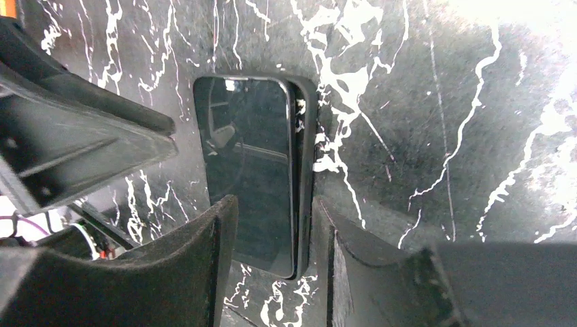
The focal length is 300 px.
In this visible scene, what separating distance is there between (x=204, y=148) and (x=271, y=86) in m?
0.075

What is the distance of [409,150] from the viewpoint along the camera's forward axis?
0.155m

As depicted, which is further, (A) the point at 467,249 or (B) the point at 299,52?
(B) the point at 299,52

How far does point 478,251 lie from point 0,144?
0.653ft

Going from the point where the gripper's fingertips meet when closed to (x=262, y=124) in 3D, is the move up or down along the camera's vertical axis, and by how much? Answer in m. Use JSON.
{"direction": "up", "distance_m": 0.043}

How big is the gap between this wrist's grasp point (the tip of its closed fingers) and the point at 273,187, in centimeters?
4.2

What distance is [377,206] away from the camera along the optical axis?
17.5cm

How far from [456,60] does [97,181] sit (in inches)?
7.99

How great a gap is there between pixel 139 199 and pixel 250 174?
19.3 cm

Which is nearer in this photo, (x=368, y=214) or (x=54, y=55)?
(x=368, y=214)

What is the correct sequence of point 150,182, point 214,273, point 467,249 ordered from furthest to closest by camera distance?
1. point 150,182
2. point 214,273
3. point 467,249

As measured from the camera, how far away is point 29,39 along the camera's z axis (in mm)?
186

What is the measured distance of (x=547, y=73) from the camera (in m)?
0.117

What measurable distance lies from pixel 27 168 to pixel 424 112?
0.207m

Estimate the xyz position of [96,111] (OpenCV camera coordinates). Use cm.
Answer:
(-10.9, -3.1, 16.5)

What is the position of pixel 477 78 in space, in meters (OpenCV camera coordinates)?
(0.083, -0.039, 0.129)

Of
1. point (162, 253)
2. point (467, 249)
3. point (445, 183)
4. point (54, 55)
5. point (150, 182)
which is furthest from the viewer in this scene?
point (54, 55)

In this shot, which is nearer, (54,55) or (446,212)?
(446,212)

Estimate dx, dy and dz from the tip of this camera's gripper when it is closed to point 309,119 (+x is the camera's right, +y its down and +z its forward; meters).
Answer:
(0.020, -0.045, 0.024)

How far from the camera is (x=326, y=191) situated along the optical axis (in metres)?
0.191

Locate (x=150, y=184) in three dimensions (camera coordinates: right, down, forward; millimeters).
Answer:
(-143, 19, 304)

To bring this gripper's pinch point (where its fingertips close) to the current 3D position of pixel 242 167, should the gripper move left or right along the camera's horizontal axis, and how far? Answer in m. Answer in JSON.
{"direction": "left", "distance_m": 0.023}

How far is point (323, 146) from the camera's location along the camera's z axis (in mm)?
182

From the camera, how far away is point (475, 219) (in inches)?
5.86

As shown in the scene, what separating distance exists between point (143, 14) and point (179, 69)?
0.052 metres

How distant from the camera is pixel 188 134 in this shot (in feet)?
0.806

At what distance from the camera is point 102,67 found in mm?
280
